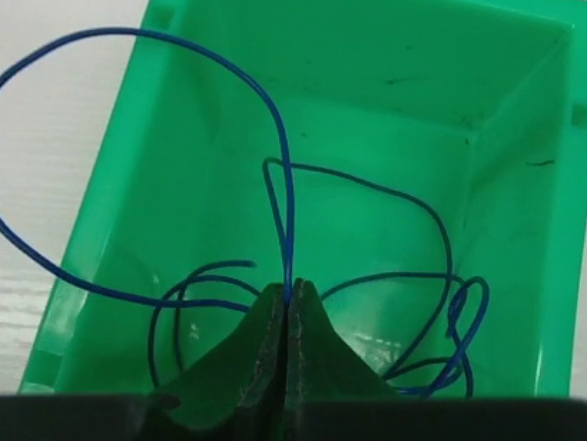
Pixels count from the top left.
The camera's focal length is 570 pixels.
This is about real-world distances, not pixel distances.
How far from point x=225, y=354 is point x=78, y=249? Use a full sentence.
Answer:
The distance of point x=78, y=249 from point x=225, y=354 is about 0.06 m.
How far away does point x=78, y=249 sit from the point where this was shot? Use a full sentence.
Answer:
Seen from the camera, point x=78, y=249 lies at a depth of 0.13 m.
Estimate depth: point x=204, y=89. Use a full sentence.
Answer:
Point x=204, y=89 lies at roughly 0.19 m from the camera.
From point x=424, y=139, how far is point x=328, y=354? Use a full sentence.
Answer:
Going straight from point x=424, y=139 to point x=328, y=354 covers 0.15 m.
